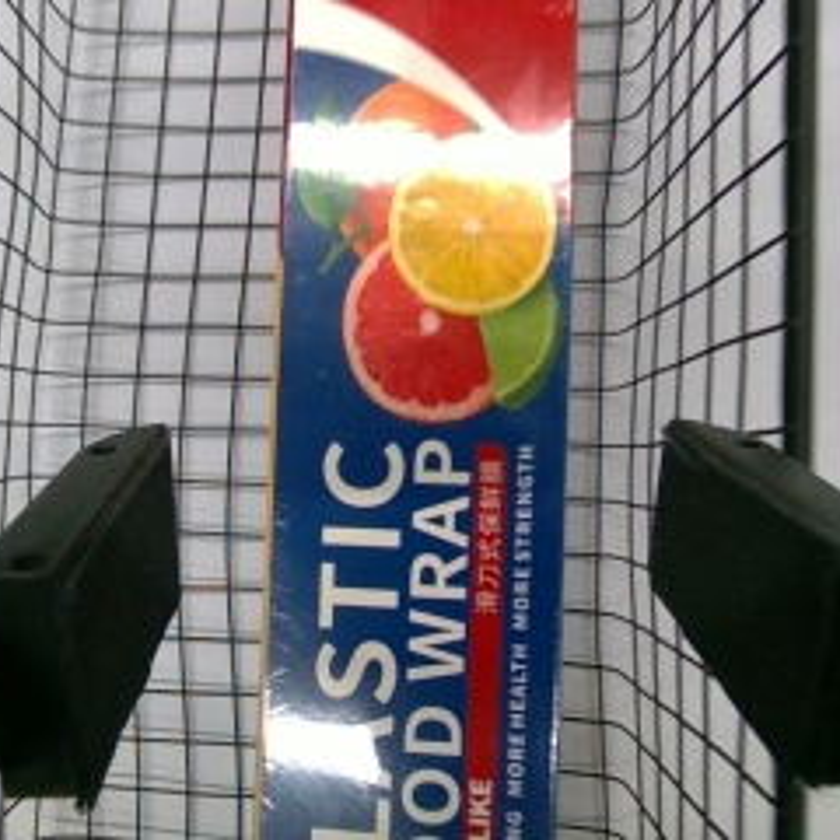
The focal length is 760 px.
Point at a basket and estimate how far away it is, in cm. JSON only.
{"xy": [68, 306], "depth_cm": 19.9}
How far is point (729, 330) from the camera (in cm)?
18.1
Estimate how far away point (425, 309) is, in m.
0.131
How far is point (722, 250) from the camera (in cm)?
18.2
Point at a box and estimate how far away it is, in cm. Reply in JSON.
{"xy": [418, 491], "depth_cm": 13.0}
